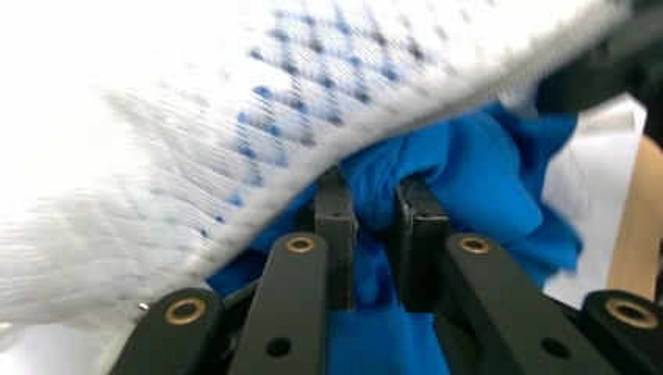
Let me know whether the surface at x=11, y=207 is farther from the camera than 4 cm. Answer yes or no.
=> Yes.
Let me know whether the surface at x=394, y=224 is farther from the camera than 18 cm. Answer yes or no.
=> No.
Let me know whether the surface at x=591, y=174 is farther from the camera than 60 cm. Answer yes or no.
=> No.
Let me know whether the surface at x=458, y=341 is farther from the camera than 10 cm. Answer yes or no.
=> No.
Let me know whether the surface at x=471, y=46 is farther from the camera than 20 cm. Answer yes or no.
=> No.
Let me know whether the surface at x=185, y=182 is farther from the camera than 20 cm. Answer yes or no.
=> No.
